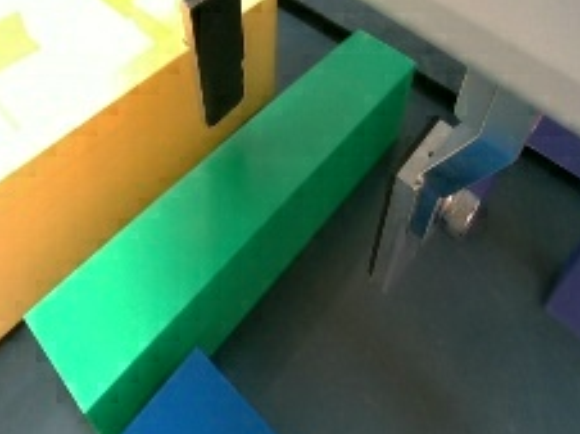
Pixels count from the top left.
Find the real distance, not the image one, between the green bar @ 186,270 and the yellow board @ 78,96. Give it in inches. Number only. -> 2.8
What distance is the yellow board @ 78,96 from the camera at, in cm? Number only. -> 15.8
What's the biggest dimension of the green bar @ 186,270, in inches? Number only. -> 7.6
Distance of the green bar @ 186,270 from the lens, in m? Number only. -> 0.141
